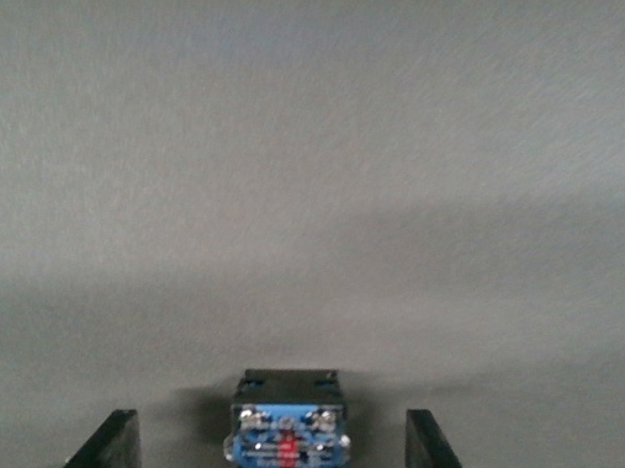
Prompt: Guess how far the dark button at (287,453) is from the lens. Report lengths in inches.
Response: approximately 5.4 inches

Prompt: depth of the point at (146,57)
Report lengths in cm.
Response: approximately 15.4 centimetres

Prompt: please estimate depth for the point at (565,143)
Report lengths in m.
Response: approximately 0.160 metres

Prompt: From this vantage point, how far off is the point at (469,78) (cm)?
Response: approximately 15.7 centimetres

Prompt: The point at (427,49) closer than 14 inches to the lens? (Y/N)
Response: Y

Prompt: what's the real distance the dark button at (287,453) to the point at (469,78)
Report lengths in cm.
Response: approximately 13.0 centimetres

